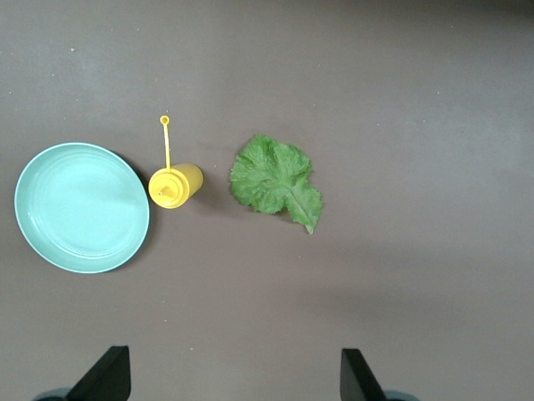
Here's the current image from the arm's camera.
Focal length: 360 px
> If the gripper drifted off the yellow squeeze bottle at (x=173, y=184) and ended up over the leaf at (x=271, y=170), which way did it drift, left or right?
right
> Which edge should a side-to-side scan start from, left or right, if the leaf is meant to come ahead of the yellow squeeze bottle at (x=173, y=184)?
right
